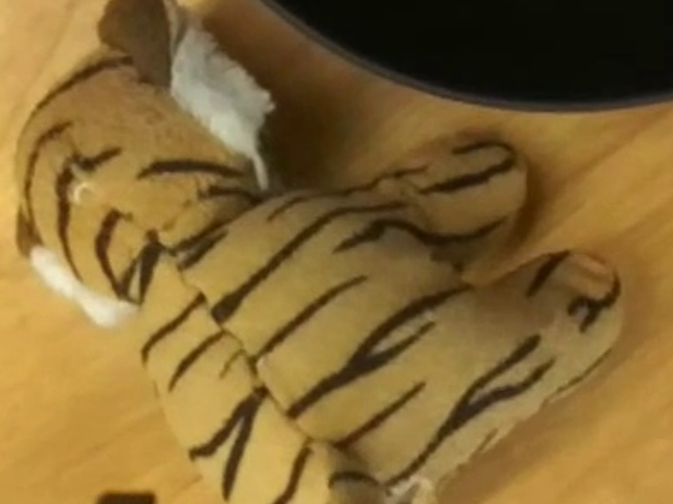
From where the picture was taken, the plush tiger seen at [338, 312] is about 9.5 inches away.
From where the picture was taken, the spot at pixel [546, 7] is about 10.6 inches away.
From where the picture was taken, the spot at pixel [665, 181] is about 12.1 inches away.
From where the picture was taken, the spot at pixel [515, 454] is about 12.9 inches away.
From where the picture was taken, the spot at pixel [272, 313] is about 9.5 inches away.
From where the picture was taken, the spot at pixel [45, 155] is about 10.2 inches away.
